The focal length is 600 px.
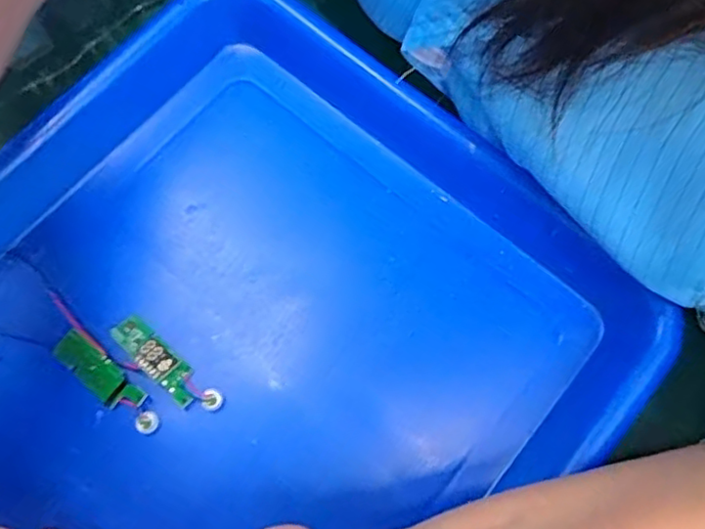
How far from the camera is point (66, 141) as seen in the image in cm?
25.3

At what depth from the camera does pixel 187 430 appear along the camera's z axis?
23.5 cm

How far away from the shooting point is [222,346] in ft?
0.801

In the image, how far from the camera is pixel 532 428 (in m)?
0.231

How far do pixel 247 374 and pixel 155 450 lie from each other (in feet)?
0.142

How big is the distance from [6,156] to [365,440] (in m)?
0.182

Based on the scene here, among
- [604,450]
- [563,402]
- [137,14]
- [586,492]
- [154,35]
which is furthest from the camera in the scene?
[137,14]

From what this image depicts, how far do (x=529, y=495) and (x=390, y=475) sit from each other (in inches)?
2.64

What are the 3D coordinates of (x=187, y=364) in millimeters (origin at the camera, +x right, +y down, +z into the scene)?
(-64, 39, 239)

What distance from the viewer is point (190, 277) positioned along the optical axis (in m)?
0.251

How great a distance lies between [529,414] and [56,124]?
222 millimetres

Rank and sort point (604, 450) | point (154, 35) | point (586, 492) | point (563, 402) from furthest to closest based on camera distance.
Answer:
point (154, 35), point (563, 402), point (604, 450), point (586, 492)

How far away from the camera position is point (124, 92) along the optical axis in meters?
0.260

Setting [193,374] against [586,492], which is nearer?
[586,492]

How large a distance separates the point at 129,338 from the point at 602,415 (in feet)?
0.586

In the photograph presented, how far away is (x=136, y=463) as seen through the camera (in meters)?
0.229

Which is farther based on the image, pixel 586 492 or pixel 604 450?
pixel 604 450

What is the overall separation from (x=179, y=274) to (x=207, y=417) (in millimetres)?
59

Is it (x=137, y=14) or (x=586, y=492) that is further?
(x=137, y=14)

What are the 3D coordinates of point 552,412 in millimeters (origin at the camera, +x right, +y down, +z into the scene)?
(77, 56, 230)

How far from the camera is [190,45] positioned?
0.266 metres

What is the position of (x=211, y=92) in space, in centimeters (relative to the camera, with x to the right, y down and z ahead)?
(-6.4, -7.8, 27.4)

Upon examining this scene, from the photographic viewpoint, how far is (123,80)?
0.847 feet
